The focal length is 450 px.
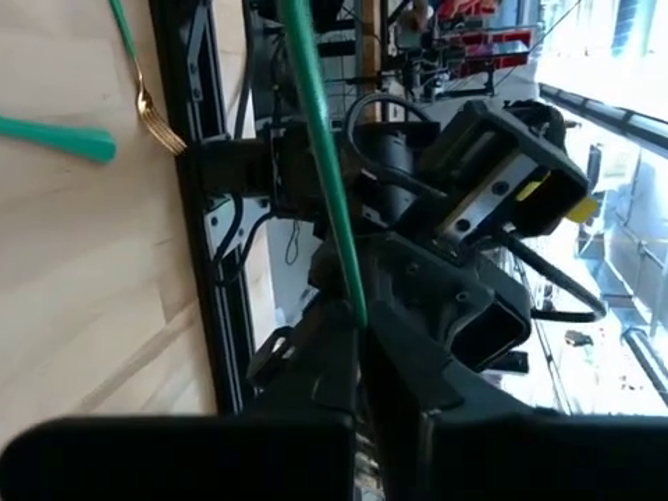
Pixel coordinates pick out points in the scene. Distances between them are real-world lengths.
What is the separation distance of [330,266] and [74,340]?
20.0 centimetres

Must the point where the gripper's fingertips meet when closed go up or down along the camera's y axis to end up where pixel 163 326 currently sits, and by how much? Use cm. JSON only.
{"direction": "down", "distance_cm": 5.0}

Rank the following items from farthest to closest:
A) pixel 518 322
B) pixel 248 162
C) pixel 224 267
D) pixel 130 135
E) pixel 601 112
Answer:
pixel 601 112 → pixel 224 267 → pixel 248 162 → pixel 130 135 → pixel 518 322

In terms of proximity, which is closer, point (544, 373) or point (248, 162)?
point (248, 162)

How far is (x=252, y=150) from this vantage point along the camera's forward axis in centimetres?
40.5

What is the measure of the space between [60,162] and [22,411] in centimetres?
15.5

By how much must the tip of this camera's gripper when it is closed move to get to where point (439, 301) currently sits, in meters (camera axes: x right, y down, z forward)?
(0.039, 0.002, 0.080)

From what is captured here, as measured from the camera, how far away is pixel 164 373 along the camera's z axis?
0.41 m

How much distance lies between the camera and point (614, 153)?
3483 millimetres

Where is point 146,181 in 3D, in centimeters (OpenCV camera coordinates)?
(-15.8, -5.8, 37.2)

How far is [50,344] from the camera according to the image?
0.28 metres

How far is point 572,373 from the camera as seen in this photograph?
11.589 feet

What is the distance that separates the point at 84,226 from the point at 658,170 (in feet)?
12.20

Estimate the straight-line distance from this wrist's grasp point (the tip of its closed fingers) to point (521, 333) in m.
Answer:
0.16

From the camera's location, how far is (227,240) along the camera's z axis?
463mm

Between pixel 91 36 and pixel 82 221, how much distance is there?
0.425 ft

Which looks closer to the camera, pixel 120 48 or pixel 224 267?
pixel 120 48

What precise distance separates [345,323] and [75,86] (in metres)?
0.29

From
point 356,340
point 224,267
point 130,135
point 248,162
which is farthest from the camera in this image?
point 224,267

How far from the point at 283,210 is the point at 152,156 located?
12.2 cm

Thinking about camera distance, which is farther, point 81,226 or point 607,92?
point 607,92

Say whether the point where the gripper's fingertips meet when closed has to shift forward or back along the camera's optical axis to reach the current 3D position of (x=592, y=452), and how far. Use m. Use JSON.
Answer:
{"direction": "back", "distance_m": 0.074}

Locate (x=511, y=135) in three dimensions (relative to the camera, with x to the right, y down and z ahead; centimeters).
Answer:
(6.6, -4.3, 17.1)

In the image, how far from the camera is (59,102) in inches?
10.97

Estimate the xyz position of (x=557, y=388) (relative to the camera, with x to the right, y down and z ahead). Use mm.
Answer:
(1702, 1058, 3531)

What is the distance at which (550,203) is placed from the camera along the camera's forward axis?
18.4cm

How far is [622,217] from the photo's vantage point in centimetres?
349.9
